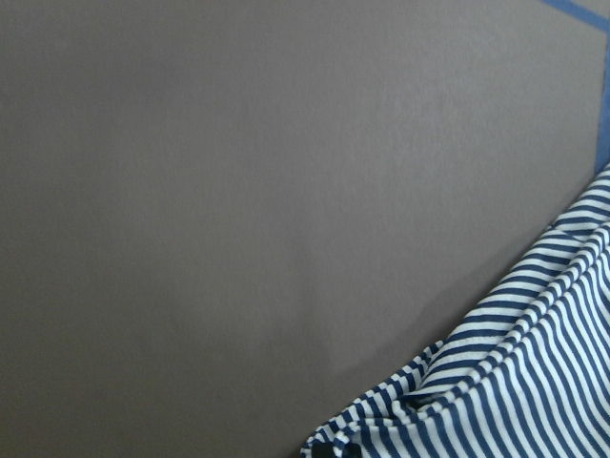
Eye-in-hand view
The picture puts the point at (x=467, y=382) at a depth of 198 millimeters.
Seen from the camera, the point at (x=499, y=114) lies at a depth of 245 millimeters.
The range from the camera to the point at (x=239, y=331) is 187 millimeters.
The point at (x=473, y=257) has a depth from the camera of 226 millimeters.
